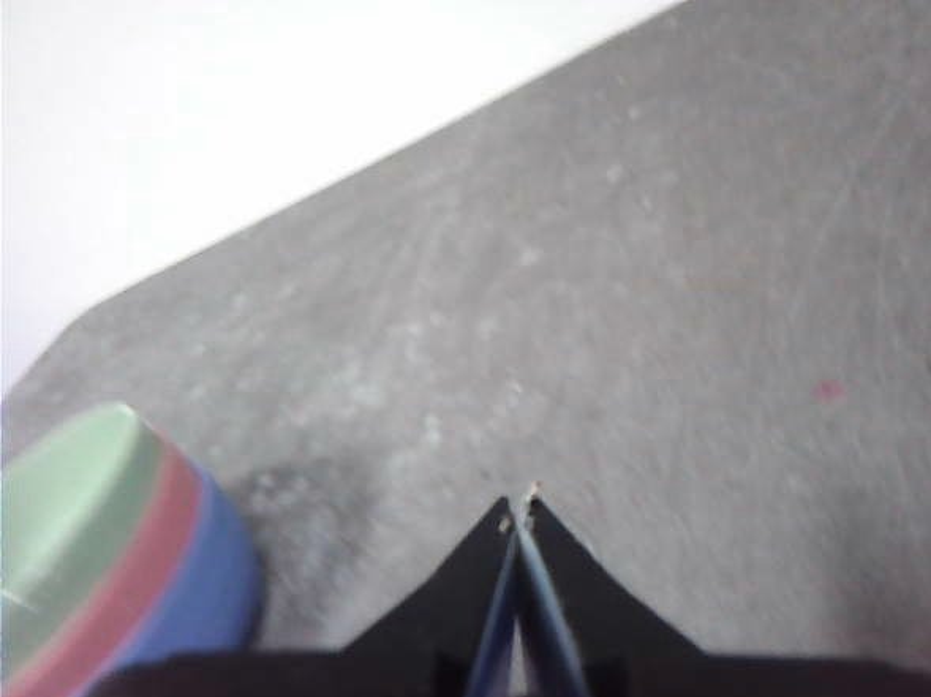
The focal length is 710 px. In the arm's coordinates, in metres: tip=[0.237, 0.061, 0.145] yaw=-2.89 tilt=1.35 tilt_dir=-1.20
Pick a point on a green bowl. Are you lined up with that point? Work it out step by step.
Green bowl: pixel (62, 490)
Spot straight below the gripper: below the image
Gap right in the image ≈ -0.261 m
Gap up in the image ≈ 0.151 m
Image right, in the arm's axes = (cos(yaw), sin(yaw)) = (cos(-2.89), sin(-2.89)) = (-0.969, -0.249)
Image up, in the arm's axes = (-sin(yaw), cos(yaw)) = (0.249, -0.969)
Move = gap right × image right + gap up × image up = -0.261 × (-0.969, -0.249) + 0.151 × (0.249, -0.969) = (0.291, -0.081) m
New position = tip + move = (0.237, 0.061) + (0.291, -0.081) = (0.528, -0.020) m
Distance to move = √(0.291² + (-0.081)²) = 0.302 m
Lined up (within 0.02 m)? 0.302 ≥ 0.02, so no
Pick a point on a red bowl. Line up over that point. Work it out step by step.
Red bowl: pixel (119, 577)
Spot straight below the gripper: below the image
Gap right in the image ≈ -0.195 m
Gap up in the image ≈ 0.085 m
Image right, in the arm's axes = (cos(yaw), sin(yaw)) = (cos(-2.89), sin(-2.89)) = (-0.969, -0.249)
Image up, in the arm's axes = (-sin(yaw), cos(yaw)) = (0.249, -0.969)
Move = gap right × image right + gap up × image up = -0.195 × (-0.969, -0.249) + 0.085 × (0.249, -0.969) = (0.210, -0.034) m
New position = tip + move = (0.237, 0.061) + (0.210, -0.034) = (0.447, 0.027) m
Distance to move = √(0.210² + (-0.034)²) = 0.213 m
Already lined up (within 0.02 m)? 0.213 ≥ 0.02, so no
